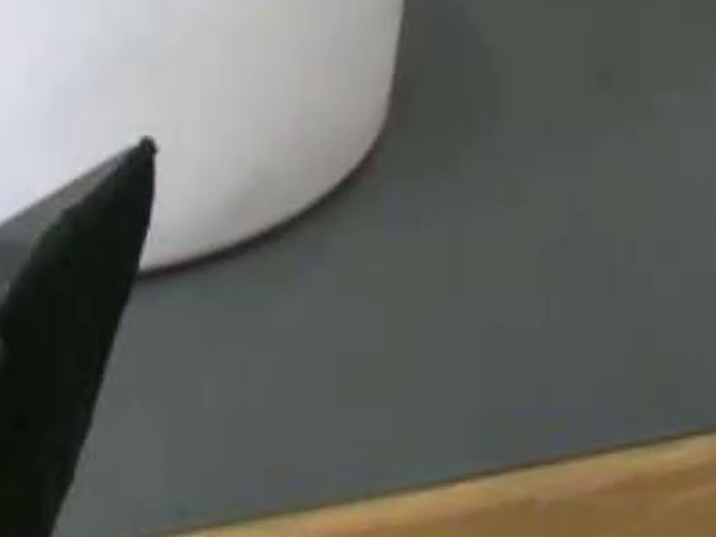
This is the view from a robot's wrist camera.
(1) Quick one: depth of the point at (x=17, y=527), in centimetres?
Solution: 9.9 cm.
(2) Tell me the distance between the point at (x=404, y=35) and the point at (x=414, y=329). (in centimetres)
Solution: 17.2 cm.
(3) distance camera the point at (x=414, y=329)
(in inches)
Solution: 9.5 in.
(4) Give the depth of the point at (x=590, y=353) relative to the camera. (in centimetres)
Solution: 23.0 cm.
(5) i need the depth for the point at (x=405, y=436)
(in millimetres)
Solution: 213 mm.
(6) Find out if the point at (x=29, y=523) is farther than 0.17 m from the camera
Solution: No.
